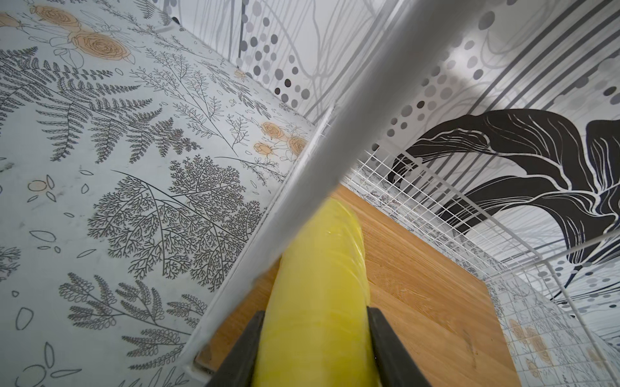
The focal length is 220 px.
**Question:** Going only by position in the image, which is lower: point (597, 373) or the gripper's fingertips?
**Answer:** Point (597, 373)

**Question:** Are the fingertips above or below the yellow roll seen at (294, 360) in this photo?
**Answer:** Above

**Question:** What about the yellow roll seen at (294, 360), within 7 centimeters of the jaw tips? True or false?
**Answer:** True

